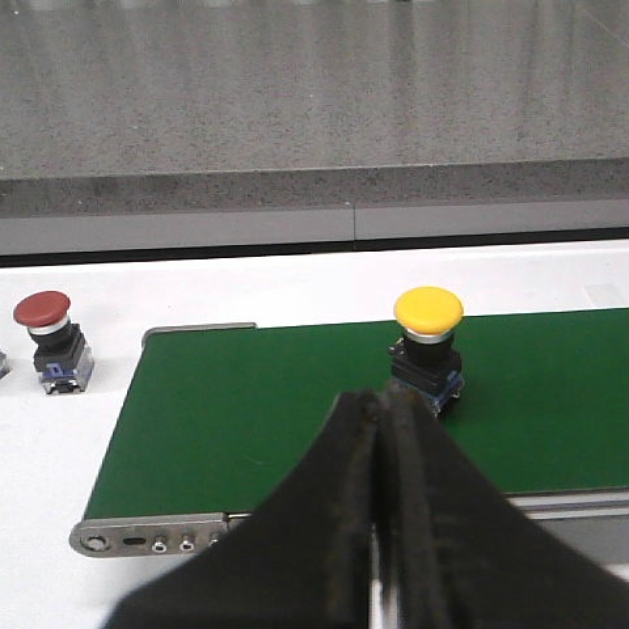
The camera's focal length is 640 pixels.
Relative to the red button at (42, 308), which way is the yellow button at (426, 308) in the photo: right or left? Right.
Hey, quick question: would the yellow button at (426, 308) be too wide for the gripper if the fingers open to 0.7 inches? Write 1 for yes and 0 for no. 1
